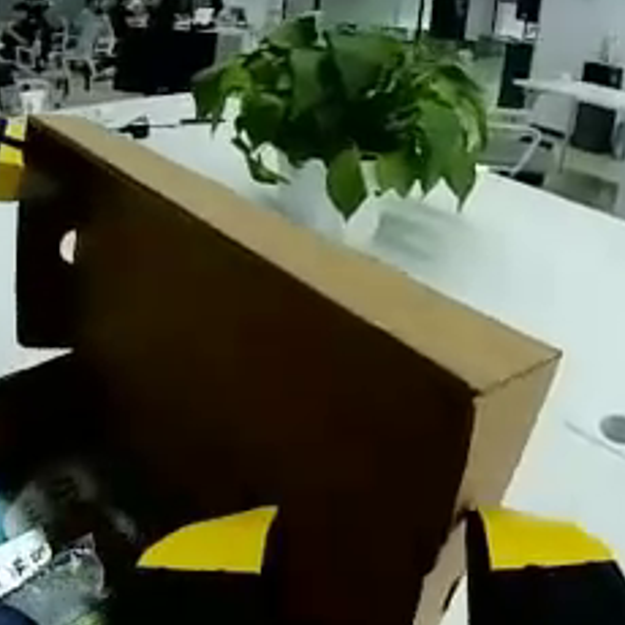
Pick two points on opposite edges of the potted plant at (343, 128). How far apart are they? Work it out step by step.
True span ≈ 34.7 cm
Opposite edges: (197, 96), (475, 158)
Span in the image = √((475 − 197)² + (158 − 96)²) = 285 px
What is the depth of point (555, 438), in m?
0.448
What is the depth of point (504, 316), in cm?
63.4
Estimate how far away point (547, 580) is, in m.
0.077
